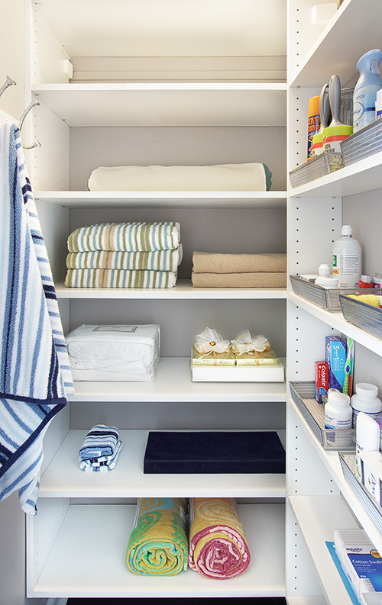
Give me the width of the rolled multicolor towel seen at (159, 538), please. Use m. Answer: 0.16 m.
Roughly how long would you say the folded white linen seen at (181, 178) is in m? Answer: 0.52 m.
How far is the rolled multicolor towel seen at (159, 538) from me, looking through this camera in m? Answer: 1.78 m.
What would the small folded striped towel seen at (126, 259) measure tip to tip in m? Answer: 0.34 m.
